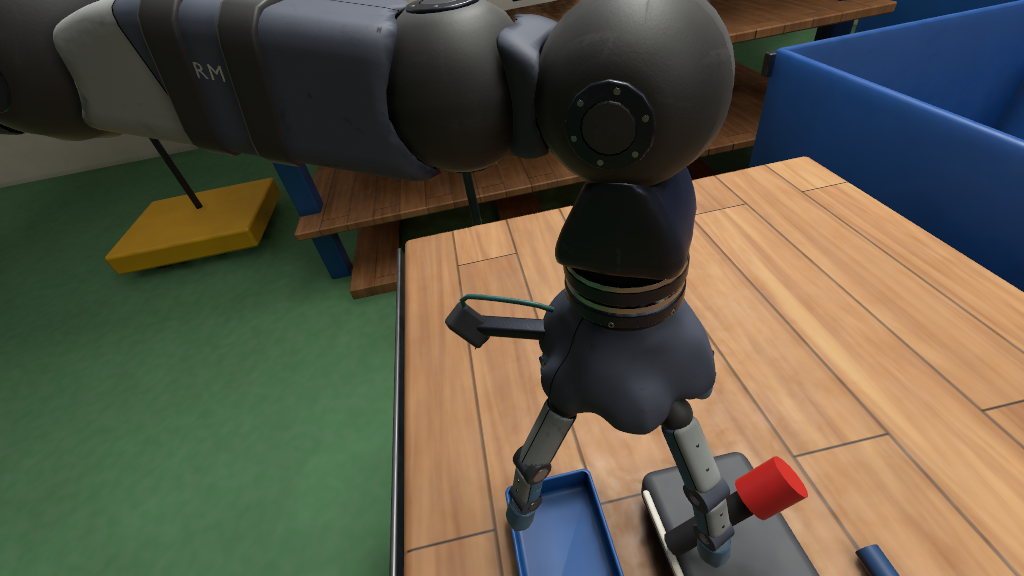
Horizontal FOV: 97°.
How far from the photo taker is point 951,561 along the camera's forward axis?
1.453 ft

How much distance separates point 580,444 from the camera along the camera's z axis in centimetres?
58.4

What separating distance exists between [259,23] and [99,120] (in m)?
0.102

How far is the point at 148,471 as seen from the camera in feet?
5.412

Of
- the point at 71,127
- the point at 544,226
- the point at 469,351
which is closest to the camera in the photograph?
the point at 71,127

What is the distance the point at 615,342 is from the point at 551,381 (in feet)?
0.149

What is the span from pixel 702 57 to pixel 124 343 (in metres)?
2.856

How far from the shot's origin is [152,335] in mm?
2227

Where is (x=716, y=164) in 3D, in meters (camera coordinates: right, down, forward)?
(1.228, -0.742, 2.736)

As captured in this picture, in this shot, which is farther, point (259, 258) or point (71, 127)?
point (259, 258)

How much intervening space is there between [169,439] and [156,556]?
1.524 feet

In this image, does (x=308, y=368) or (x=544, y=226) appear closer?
(x=544, y=226)

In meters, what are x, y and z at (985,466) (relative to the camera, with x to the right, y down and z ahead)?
(0.522, 0.197, 0.502)

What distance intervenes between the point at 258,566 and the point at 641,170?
1679mm

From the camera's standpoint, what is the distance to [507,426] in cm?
61.8

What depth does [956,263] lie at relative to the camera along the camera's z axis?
2.400 feet

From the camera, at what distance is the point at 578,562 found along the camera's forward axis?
18.93 inches

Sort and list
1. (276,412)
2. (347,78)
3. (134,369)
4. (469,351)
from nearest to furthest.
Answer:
(347,78) < (469,351) < (276,412) < (134,369)

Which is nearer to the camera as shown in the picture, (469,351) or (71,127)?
(71,127)

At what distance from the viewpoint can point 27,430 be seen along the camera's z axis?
6.145 feet

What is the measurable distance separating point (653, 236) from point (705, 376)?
0.338ft

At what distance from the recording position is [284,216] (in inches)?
116.59

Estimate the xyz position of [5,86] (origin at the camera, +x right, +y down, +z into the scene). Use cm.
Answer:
(-20.5, -8.2, 18.5)
